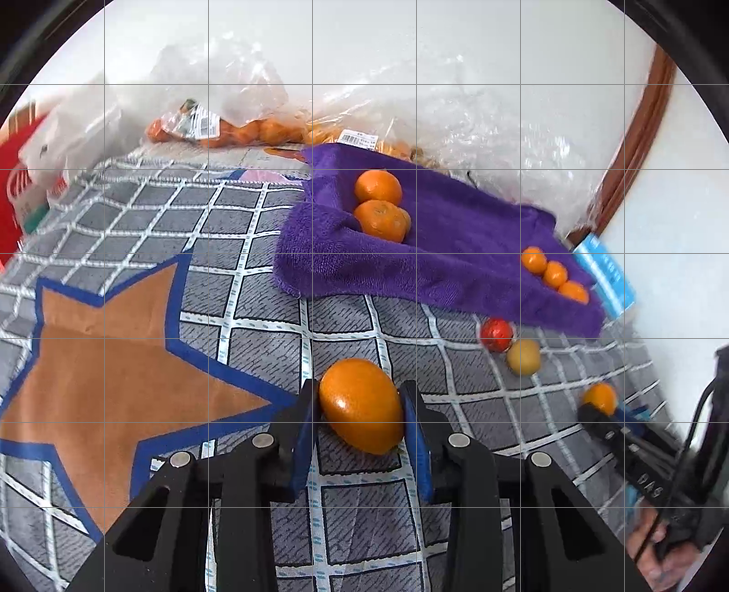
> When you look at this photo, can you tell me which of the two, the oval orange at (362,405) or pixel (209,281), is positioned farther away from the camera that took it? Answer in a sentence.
From the camera's viewpoint, the farther of the oval orange at (362,405) and pixel (209,281) is pixel (209,281).
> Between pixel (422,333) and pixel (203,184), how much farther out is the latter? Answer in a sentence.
Along the depth axis, pixel (203,184) lies beyond pixel (422,333) by 4.2 cm.
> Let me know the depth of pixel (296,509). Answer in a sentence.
Pixel (296,509) lies at roughly 8.5 cm from the camera.
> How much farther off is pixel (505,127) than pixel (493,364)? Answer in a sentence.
The offset in depth of pixel (505,127) relative to pixel (493,364) is 13.1 cm.
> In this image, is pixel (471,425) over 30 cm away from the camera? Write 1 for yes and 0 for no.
0
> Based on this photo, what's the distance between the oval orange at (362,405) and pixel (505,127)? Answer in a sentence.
The actual distance between the oval orange at (362,405) and pixel (505,127) is close to 43.3 cm.
